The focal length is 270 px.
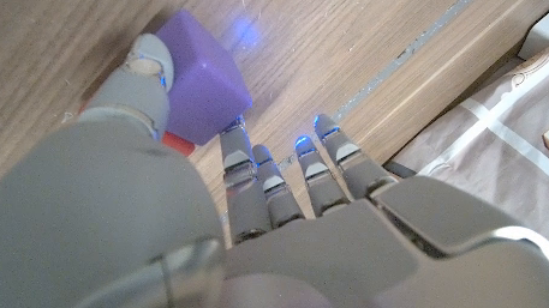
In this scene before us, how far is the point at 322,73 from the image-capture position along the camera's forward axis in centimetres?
25.3

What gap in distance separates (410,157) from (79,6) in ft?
1.632

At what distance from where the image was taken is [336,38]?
0.761 feet

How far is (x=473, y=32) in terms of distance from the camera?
13.41 inches

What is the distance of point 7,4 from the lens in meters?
0.124

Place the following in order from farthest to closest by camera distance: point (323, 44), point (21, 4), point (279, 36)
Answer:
point (323, 44) → point (279, 36) → point (21, 4)

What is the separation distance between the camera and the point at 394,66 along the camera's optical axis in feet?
0.999

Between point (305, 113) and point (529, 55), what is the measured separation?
1.507ft

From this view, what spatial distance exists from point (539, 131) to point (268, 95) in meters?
0.444

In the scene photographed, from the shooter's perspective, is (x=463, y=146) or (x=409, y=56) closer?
(x=409, y=56)

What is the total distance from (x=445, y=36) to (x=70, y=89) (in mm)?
368

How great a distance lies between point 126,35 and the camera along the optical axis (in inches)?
6.05

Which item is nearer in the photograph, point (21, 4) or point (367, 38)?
point (21, 4)

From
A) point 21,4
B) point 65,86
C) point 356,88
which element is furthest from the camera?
point 356,88

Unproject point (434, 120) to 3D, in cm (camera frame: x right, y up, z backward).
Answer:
(29.7, 5.7, -48.7)

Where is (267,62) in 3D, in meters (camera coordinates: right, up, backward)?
(-0.005, 0.066, -0.214)

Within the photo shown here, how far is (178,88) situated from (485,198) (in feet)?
1.611

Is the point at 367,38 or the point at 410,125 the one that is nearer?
the point at 367,38

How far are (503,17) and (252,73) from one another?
1.223ft

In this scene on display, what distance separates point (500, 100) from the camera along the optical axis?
16.81 inches

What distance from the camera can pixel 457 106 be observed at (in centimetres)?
46.9

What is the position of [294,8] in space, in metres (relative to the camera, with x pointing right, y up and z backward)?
(0.015, 0.096, -0.193)

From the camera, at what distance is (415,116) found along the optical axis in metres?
0.432
